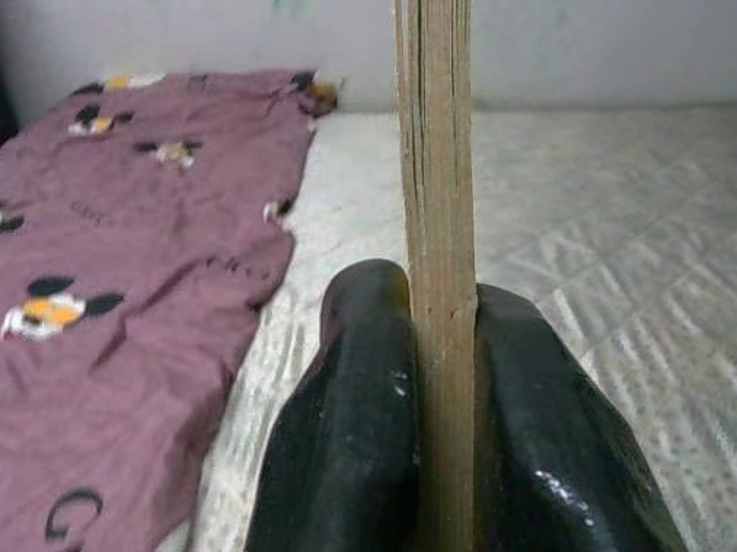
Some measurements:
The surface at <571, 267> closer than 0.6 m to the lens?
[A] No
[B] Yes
A
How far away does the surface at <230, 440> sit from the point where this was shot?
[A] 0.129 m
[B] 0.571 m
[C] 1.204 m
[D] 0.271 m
B
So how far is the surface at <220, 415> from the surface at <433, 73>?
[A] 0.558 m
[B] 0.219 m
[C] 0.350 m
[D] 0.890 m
A
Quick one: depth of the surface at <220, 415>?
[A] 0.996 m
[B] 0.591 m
B
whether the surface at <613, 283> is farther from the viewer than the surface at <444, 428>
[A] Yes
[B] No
A
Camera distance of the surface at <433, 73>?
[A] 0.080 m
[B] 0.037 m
A
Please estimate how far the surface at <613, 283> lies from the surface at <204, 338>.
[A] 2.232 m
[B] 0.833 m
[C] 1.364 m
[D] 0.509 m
D
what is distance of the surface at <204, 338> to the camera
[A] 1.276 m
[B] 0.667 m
B
